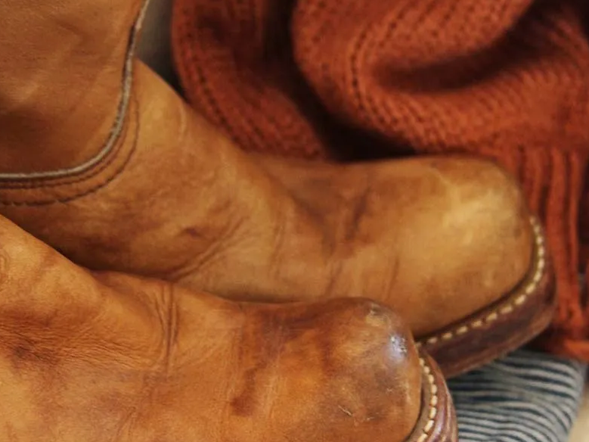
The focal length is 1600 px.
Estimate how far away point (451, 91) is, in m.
0.67
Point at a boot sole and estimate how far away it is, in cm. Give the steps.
Position in the image: (500, 320)
Edge pixels: (441, 369), (553, 272)
Span in pixels = √((553 - 441)² + (369 - 272)²) = 148 px
Real span ≈ 5.5 cm
Distance = focal length × real span / span in pixels = 1600 × 5.5 / 148 = 59.5 cm
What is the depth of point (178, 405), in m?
0.51
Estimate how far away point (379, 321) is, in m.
0.52
